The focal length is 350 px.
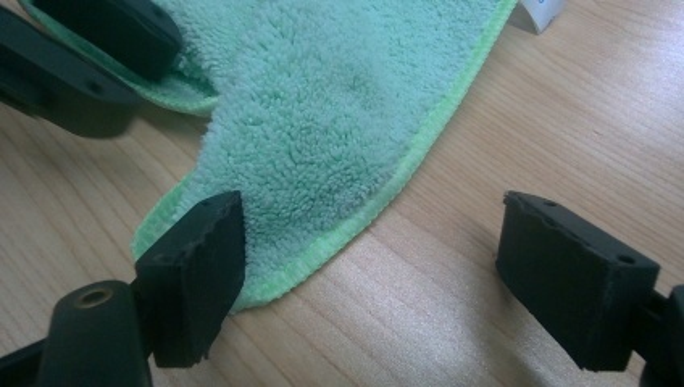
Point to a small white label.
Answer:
(541, 13)

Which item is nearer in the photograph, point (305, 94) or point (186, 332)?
point (186, 332)

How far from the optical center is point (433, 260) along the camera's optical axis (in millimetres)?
104

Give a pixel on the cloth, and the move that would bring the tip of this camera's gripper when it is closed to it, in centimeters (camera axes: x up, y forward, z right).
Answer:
(339,104), offset (3.1, -1.5, -0.9)

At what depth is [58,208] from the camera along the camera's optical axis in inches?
4.48

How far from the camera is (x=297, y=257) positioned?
0.298 feet

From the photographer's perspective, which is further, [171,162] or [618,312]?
[171,162]

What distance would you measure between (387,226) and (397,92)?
0.043 m

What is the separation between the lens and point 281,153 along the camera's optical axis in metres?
0.090

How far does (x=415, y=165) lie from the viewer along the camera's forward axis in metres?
0.110

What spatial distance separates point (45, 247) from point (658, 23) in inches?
9.96

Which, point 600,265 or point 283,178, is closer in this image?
point 600,265

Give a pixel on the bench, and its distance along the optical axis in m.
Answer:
(500,137), 0.125 m

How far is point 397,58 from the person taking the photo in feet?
0.407

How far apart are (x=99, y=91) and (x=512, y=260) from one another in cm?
11.4

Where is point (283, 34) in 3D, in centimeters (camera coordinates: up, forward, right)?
(4.1, 9.1, -1.5)

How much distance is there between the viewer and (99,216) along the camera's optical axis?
112mm

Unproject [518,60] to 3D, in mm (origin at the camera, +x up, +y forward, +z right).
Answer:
(55, 144, 73)

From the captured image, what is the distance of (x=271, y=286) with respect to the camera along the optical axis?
0.089 metres

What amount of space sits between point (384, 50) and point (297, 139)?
56mm
